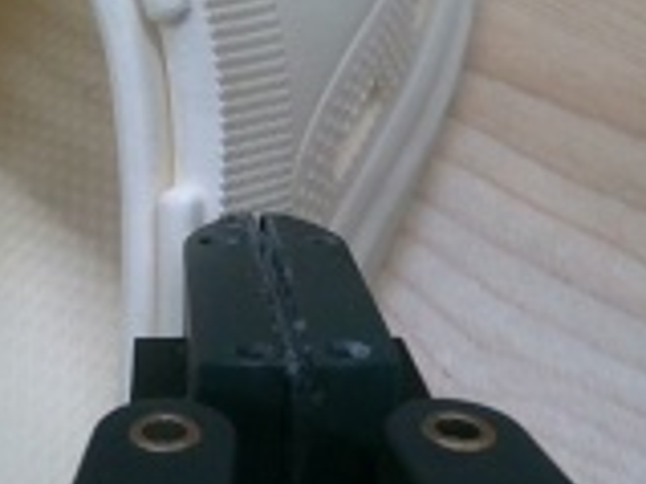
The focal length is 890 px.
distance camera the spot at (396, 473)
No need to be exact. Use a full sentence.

Measured from the camera, the spot at (396, 473) is 7 centimeters away.

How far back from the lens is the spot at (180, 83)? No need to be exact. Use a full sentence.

Looking through the camera, the spot at (180, 83) is about 11 centimeters away.

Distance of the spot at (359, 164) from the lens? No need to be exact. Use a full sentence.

The spot at (359, 164) is at a depth of 17 centimeters.

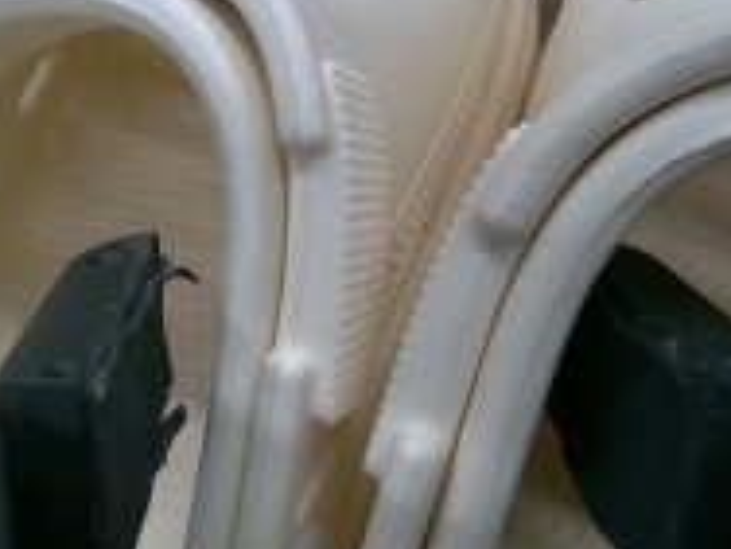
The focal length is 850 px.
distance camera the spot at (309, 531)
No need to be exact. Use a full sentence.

Measured from the camera, the spot at (309, 531) is 9 centimeters away.

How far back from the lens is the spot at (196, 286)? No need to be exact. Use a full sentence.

Looking through the camera, the spot at (196, 286) is about 18 centimeters away.

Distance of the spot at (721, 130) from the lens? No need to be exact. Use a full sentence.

The spot at (721, 130) is at a depth of 7 centimeters.

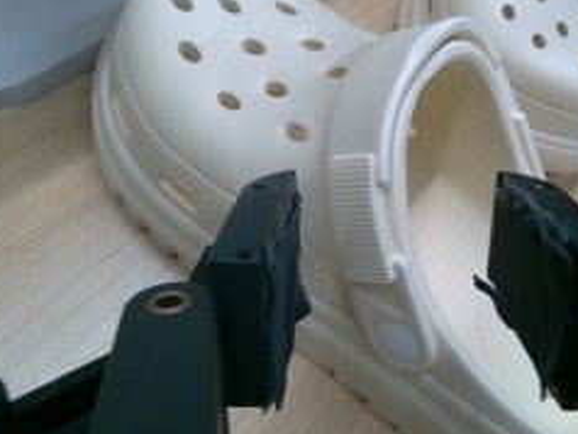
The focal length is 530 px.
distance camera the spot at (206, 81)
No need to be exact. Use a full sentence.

Measured from the camera, the spot at (206, 81) is 18 centimeters away.

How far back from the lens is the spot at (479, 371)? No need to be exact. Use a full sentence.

Looking through the camera, the spot at (479, 371) is about 16 centimeters away.

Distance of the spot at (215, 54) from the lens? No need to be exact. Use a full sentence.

The spot at (215, 54) is at a depth of 18 centimeters.

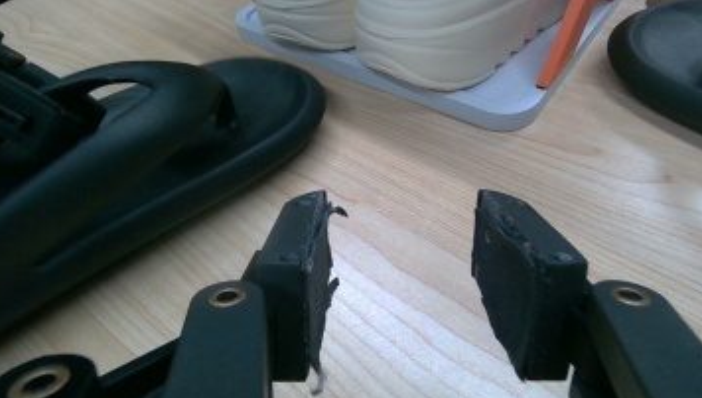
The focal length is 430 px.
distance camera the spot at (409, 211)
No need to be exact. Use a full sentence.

Measured from the camera, the spot at (409, 211) is 21 centimeters away.

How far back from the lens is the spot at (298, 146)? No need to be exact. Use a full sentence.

Looking through the camera, the spot at (298, 146) is about 24 centimeters away.

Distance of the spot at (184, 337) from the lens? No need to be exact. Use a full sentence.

The spot at (184, 337) is at a depth of 6 centimeters.

